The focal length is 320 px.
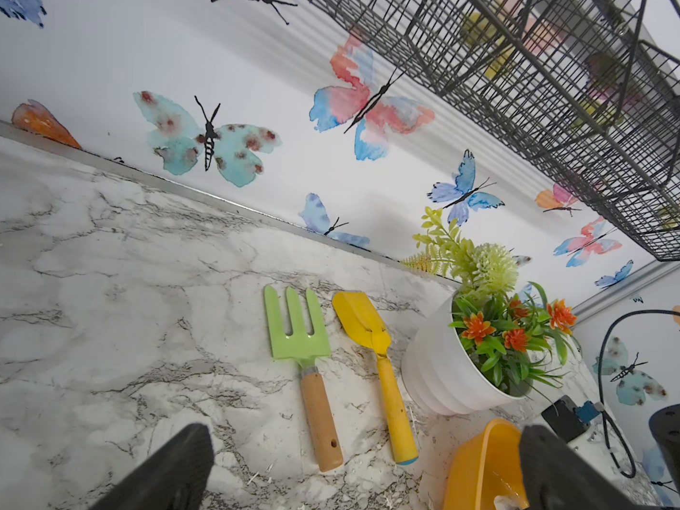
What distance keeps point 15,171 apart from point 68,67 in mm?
109

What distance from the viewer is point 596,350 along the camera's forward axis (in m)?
0.775

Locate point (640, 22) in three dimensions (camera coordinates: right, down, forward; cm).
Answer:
(22.7, -16.5, 22.7)

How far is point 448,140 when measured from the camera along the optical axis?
17.17 inches

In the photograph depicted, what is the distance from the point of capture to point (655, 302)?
69.7cm

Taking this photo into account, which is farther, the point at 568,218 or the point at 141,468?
the point at 568,218

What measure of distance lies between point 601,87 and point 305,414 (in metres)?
0.501

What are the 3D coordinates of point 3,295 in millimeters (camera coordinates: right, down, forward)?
(-256, 29, 267)

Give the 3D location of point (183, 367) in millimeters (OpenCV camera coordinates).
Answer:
(-138, 94, 299)

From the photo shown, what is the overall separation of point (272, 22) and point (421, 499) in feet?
1.588

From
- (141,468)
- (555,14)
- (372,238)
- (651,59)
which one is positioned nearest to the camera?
(141,468)

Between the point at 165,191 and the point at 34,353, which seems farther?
the point at 165,191

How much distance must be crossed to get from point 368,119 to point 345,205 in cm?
13.1

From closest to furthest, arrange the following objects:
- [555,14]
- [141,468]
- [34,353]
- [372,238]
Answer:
[141,468], [34,353], [555,14], [372,238]

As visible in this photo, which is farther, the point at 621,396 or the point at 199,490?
the point at 621,396

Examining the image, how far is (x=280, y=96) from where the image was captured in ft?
1.237

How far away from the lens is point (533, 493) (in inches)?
3.17

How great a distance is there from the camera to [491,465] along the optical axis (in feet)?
1.298

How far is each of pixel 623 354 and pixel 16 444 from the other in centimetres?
102.6

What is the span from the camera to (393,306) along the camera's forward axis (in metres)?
0.491

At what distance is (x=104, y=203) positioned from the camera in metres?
0.353

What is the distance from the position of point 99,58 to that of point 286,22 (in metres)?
0.189

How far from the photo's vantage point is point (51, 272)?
292 mm
